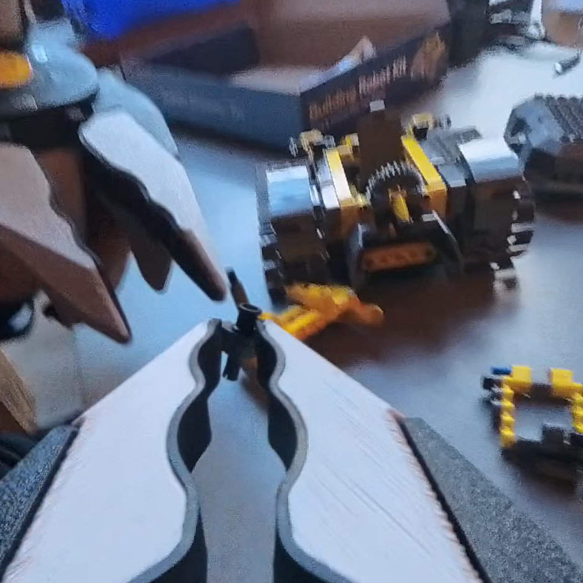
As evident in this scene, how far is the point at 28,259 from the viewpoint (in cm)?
16.3

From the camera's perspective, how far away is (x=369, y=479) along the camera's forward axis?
3.19 inches

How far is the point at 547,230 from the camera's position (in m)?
0.357

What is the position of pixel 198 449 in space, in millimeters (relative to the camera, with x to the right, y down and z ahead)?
(-20, 34, 101)

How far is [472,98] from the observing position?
570mm

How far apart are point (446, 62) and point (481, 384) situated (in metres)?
0.463

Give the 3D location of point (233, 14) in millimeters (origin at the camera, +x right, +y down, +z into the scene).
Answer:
(-96, -409, 841)

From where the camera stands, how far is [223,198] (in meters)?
0.470

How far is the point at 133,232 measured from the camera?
0.223 metres

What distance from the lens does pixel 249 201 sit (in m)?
0.459

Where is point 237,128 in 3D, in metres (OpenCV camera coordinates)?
(-0.061, -0.164, 0.559)

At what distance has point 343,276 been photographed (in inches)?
12.52

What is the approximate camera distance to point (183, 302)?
0.346 metres
